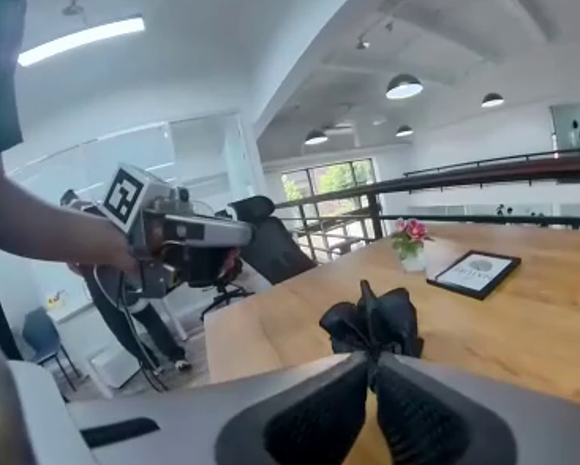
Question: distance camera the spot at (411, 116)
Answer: approximately 582 centimetres

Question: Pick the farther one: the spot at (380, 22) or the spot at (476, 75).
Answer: the spot at (476, 75)

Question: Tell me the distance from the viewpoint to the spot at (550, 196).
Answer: approximately 342 centimetres

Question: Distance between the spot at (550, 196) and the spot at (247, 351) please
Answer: approximately 689 centimetres

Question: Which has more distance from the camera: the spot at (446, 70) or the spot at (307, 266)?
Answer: the spot at (446, 70)

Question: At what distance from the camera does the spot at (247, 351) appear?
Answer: approximately 49 centimetres

